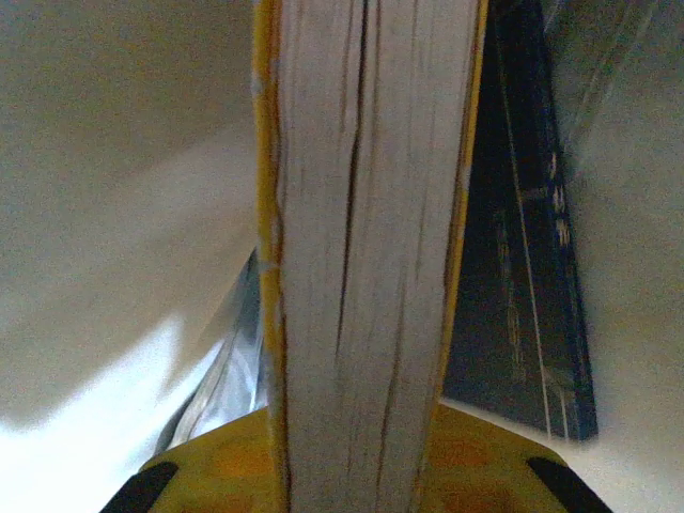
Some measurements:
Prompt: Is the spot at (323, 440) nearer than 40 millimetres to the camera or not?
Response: No.

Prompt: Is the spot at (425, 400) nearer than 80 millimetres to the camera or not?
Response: Yes.

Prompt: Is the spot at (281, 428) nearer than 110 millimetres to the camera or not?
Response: Yes.

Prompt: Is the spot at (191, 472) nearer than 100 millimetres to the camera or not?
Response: Yes.

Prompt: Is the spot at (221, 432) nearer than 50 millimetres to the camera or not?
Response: No.

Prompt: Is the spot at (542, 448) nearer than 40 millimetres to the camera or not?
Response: No.

